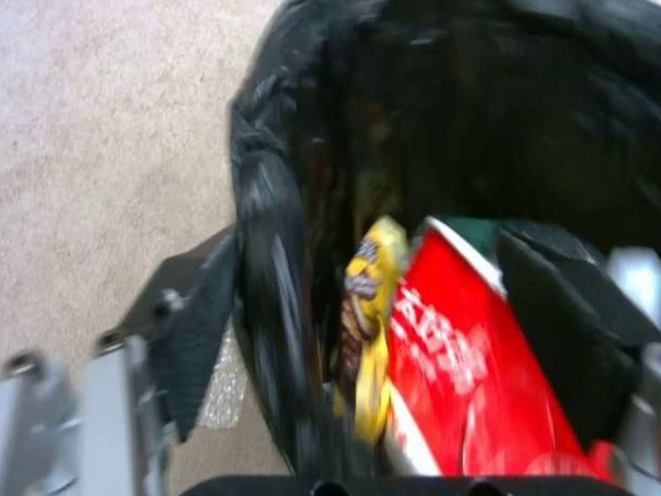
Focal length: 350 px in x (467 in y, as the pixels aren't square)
**How far away from the viewer does pixel column 96, row 148 sit, in mm? Reply in plain English.**
From where the picture was taken, pixel column 96, row 148 is about 488 mm away.

**What's the distance between pixel column 157, row 240 and pixel column 216, row 455, in mm? Reply in plain English.**
A straight line from pixel column 157, row 240 to pixel column 216, row 455 would be 212 mm long.

**In this picture, how far from the camera is pixel column 41, row 64, in mm? Reply in plain English.**
Judging by eye, pixel column 41, row 64 is 540 mm from the camera.

